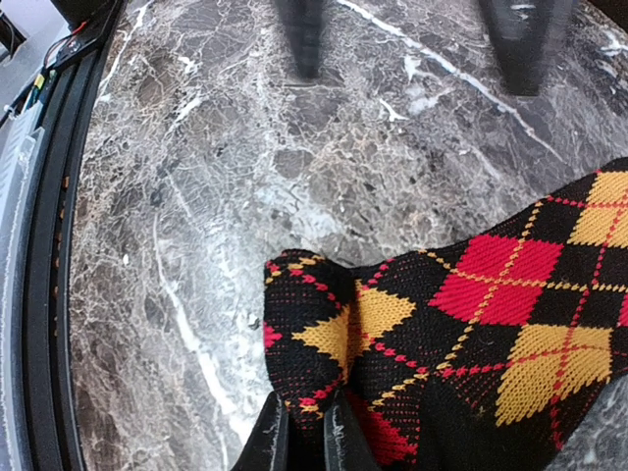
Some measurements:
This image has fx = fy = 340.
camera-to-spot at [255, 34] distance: 0.190 m
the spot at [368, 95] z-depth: 0.148 m
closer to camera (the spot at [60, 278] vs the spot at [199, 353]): The spot at [199, 353]
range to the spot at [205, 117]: 0.166 m
